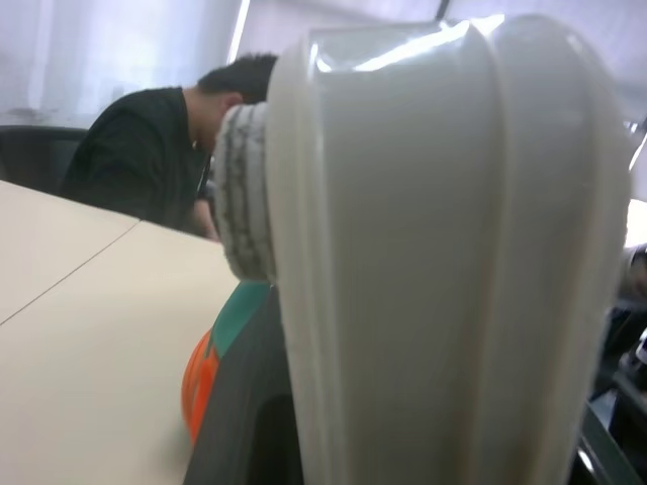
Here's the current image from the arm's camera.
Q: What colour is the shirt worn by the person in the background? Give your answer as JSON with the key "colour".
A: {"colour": "black"}
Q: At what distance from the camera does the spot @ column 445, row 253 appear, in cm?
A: 4.9 cm
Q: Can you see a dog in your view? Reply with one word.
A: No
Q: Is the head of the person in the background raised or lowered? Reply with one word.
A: Lowered
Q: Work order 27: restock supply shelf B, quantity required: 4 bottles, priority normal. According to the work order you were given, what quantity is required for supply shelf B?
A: The quantity required is 4 bottles.
